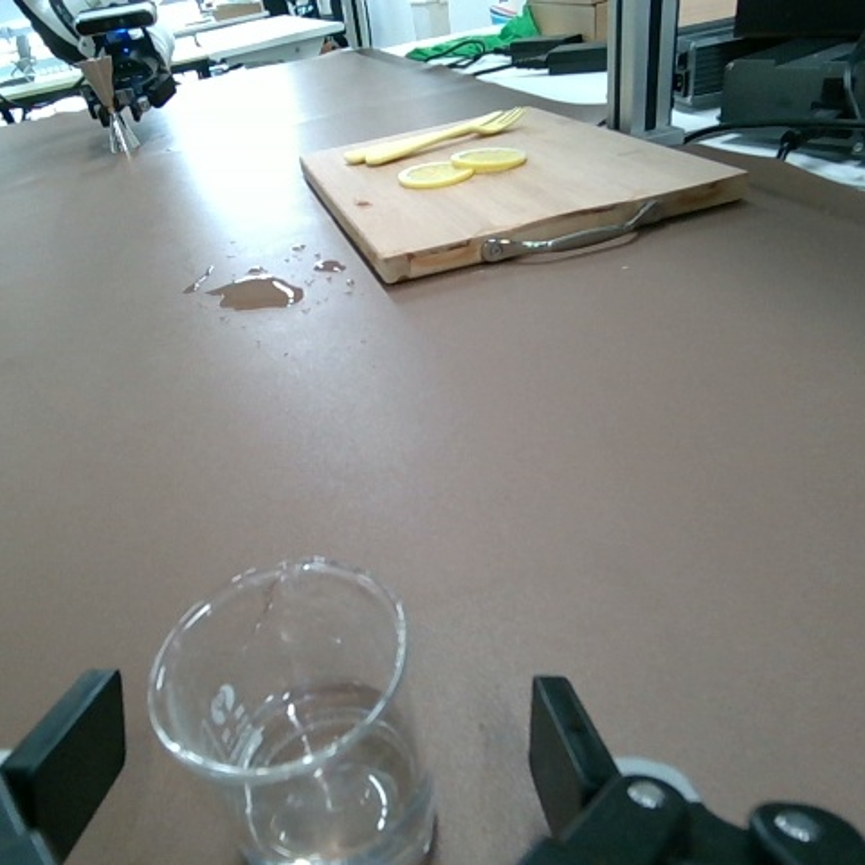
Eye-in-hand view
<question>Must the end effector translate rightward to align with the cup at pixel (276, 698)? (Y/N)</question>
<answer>N</answer>
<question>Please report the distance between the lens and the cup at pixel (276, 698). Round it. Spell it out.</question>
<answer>Nineteen centimetres</answer>
